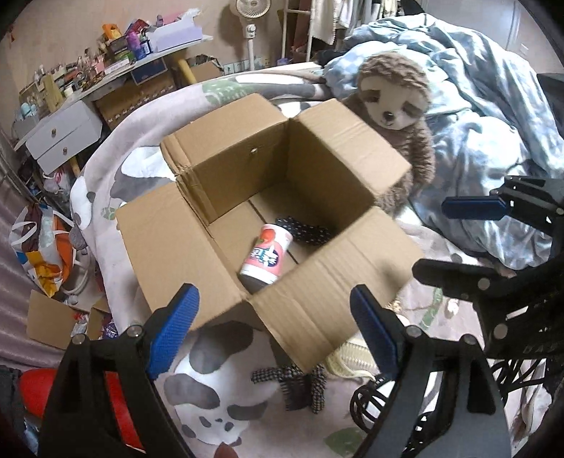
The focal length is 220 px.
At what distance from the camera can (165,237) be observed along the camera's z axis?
0.649 feet

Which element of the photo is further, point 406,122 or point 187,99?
point 187,99

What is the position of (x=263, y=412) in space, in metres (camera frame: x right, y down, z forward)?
(-0.026, 0.284, 0.251)

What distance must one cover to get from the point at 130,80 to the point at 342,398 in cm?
143.0

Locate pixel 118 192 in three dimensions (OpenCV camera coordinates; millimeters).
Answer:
(-356, -77, 378)

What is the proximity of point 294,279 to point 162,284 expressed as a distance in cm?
12.3

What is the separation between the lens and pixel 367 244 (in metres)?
0.212

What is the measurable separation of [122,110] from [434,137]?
4.482 ft

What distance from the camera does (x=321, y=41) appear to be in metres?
0.990

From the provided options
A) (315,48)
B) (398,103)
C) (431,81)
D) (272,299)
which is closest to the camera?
(272,299)

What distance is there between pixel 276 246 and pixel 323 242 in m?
0.085

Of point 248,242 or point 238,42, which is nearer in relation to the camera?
point 248,242

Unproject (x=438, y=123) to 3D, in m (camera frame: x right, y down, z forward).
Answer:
(0.324, -0.214, 0.330)

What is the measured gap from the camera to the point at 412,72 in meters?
0.202

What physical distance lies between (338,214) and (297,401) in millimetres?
297

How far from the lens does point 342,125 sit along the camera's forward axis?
10.49 inches

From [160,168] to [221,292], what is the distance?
1.186 ft

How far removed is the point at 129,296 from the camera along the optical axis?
0.318 m

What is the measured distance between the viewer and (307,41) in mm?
985

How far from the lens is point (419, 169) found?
1.094ft

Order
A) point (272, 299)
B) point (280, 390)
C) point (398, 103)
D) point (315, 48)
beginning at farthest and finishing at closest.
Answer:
point (315, 48), point (280, 390), point (398, 103), point (272, 299)

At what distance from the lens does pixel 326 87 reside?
0.483 m
